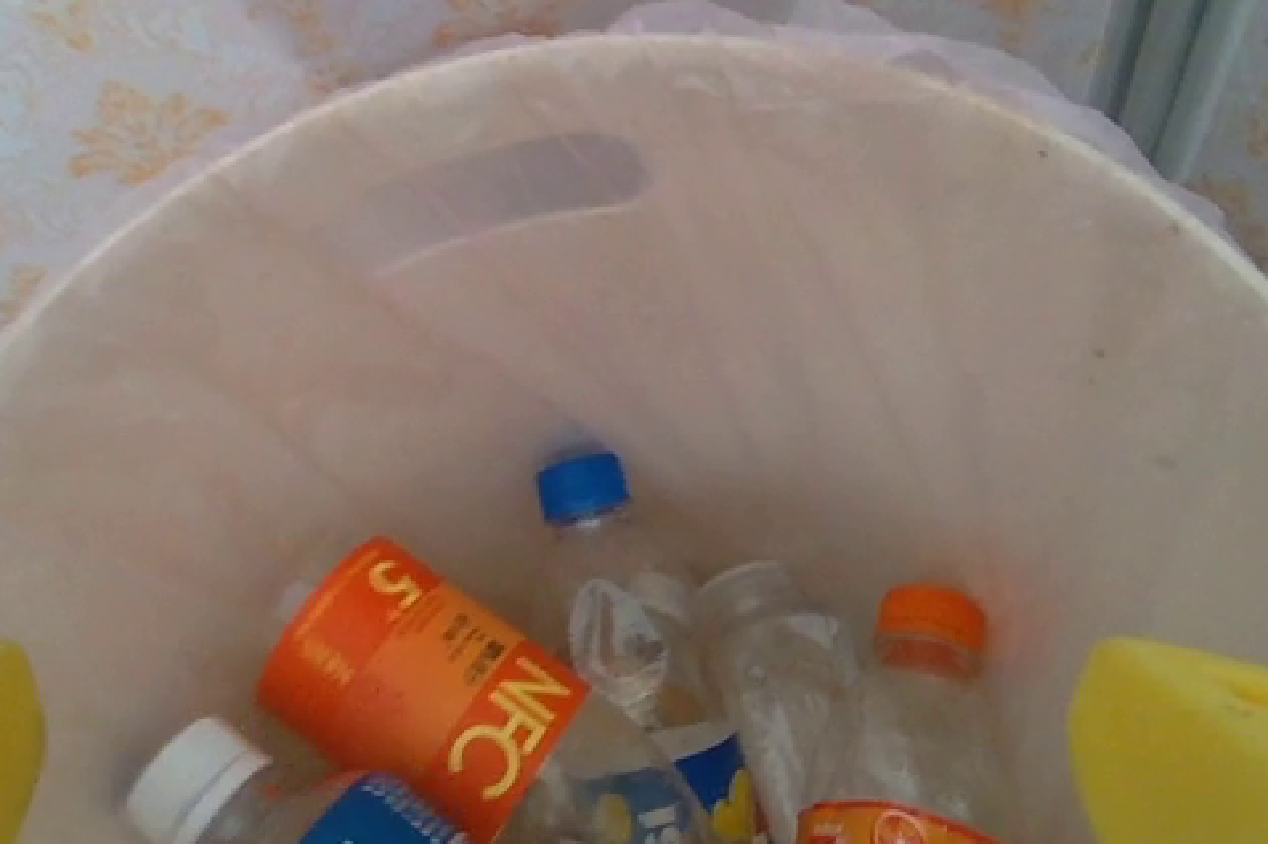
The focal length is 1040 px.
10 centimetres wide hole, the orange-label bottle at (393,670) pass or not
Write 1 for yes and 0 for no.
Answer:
1
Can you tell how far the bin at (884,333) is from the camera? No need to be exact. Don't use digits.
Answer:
twenty-seven centimetres
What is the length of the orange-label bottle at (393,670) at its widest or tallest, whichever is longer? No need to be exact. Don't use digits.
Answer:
seven centimetres
